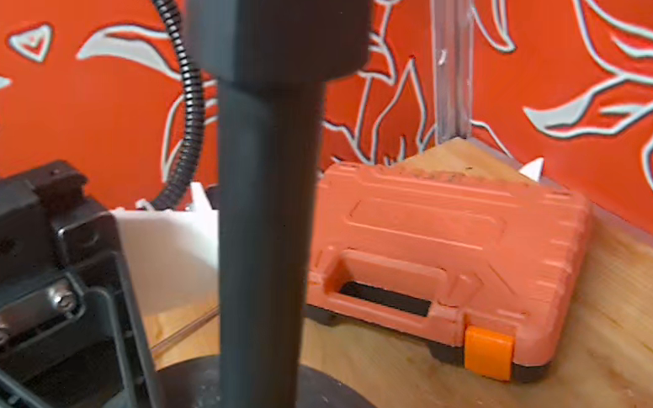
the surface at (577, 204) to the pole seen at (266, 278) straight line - 506mm.
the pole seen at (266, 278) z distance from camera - 88mm.
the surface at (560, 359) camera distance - 476mm.
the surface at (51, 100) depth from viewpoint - 580mm.
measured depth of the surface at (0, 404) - 138mm.
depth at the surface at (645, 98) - 574mm.
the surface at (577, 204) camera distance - 540mm.
